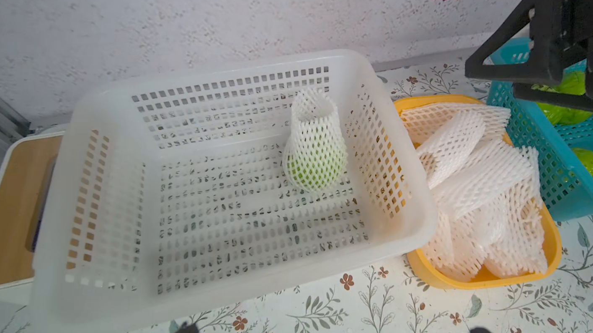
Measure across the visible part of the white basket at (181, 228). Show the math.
Actual size ~ 34.8 cm
Edge pixels: (41, 227), (406, 133)
Size in the image = sqrt((406 - 41)**2 + (227 - 133)**2) = 377 px
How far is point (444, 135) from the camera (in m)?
0.32
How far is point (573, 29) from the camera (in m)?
0.18
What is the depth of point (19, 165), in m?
0.33
